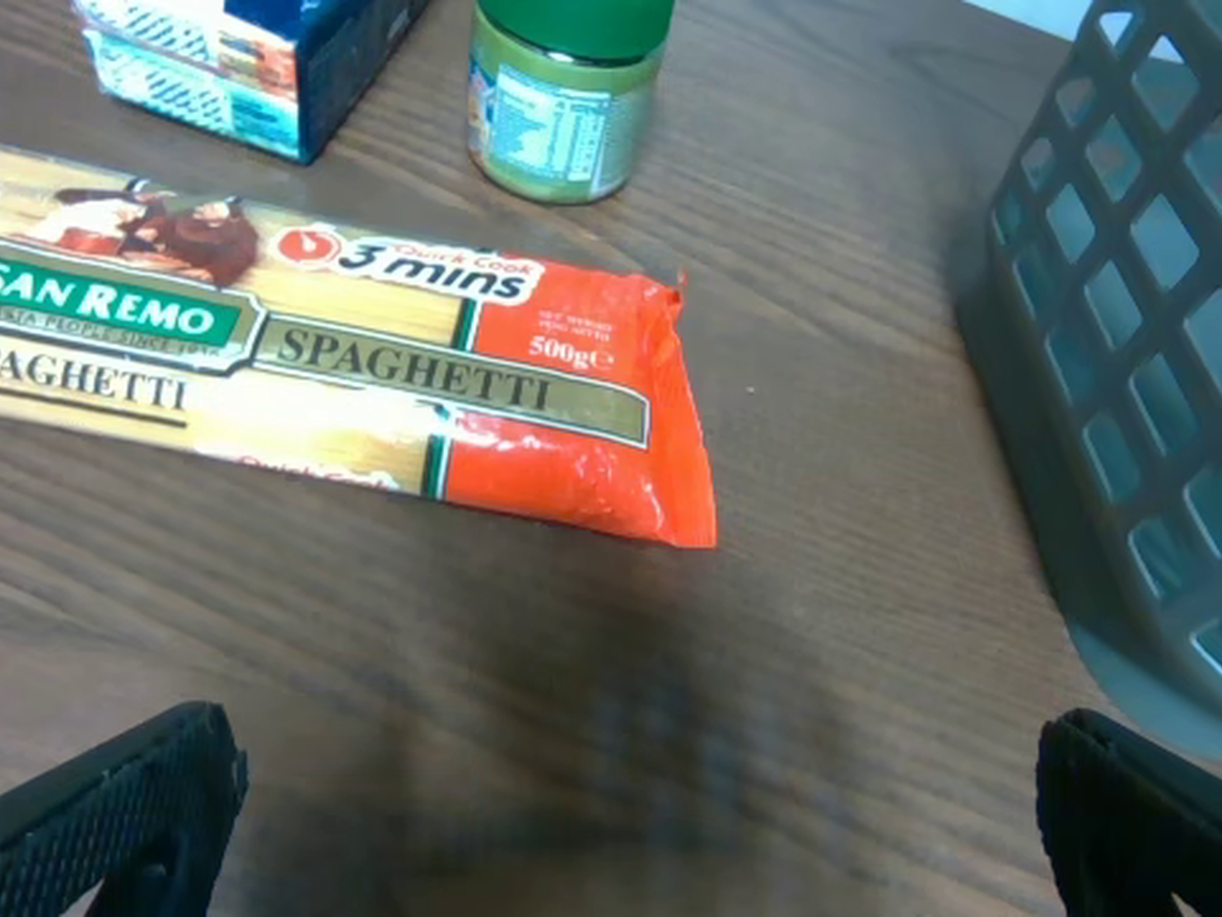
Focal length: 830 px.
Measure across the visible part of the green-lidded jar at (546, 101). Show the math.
Real size ≈ 6.4 cm
Opposite edges: (469, 101), (650, 101)
Size in pixels = 650 - 469 = 181 px
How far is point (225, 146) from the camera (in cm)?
29.1
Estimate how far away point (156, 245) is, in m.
0.219
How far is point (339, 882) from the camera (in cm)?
17.3
